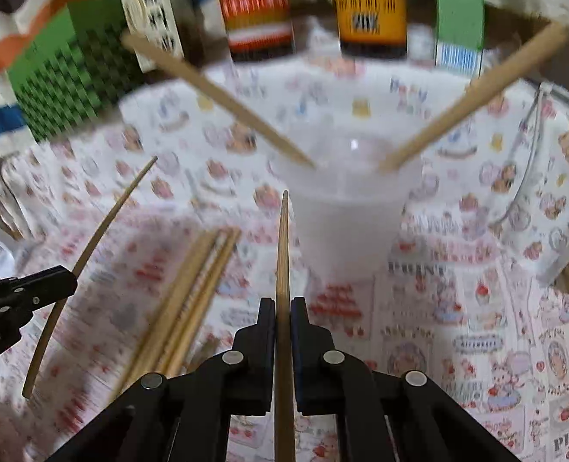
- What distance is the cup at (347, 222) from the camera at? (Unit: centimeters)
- Somewhere near 15.1 cm.
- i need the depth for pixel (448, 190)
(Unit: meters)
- 0.220 m, roughly.
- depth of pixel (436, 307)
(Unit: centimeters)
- Maybe 17.3 cm.
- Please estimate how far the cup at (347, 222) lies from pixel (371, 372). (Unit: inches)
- Around 3.7 in, point to point.
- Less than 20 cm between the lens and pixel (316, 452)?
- Yes.
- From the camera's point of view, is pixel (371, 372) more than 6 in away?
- No.
